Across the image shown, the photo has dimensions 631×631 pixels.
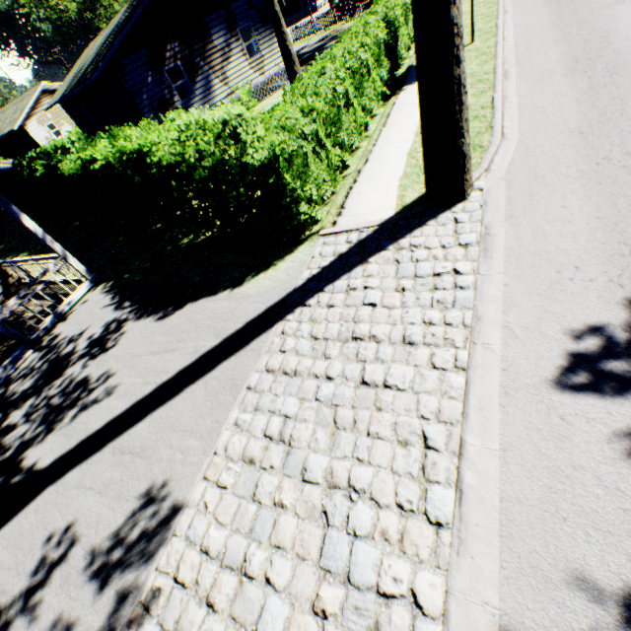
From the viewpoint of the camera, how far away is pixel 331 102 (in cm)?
802

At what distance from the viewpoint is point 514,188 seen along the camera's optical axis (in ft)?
19.9

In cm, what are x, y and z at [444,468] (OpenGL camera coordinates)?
(139, -166, -342)

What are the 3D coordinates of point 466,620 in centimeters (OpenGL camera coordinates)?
(127, -257, -265)

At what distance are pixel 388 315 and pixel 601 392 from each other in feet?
8.73

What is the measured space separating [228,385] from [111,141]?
7222mm

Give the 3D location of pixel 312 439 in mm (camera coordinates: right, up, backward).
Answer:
(-45, -1624, -4141)

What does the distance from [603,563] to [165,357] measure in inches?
267

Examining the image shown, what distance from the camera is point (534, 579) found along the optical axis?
8.80 feet

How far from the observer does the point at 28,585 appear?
427 centimetres

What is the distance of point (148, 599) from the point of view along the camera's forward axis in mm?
3629

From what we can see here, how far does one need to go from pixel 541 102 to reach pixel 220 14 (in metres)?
17.4

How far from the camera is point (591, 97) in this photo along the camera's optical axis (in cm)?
724

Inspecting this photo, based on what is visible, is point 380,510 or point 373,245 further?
point 373,245

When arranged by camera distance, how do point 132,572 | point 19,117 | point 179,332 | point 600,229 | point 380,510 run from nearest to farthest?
point 380,510 → point 132,572 → point 600,229 → point 179,332 → point 19,117

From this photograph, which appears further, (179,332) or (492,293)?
(179,332)

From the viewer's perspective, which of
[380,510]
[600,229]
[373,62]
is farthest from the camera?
[373,62]

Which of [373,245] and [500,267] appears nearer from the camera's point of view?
[500,267]

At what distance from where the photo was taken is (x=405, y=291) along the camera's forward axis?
17.3 feet

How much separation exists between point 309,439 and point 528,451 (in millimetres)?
2476

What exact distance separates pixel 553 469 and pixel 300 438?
278 centimetres

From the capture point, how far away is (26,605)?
409 centimetres

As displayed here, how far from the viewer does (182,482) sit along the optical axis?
14.6 feet
